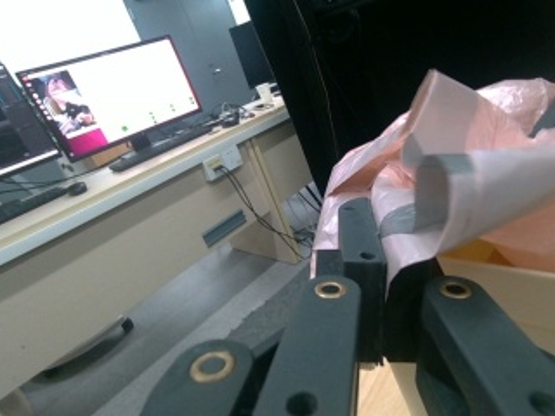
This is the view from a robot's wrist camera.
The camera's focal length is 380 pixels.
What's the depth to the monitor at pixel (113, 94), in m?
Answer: It's 1.528 m away.
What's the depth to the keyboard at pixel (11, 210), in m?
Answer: It's 1.277 m away.
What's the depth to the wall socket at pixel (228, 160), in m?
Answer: It's 1.526 m away.
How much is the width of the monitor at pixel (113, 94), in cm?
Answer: Maybe 35.3 cm.
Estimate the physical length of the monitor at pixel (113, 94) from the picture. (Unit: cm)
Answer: 58.1 cm.
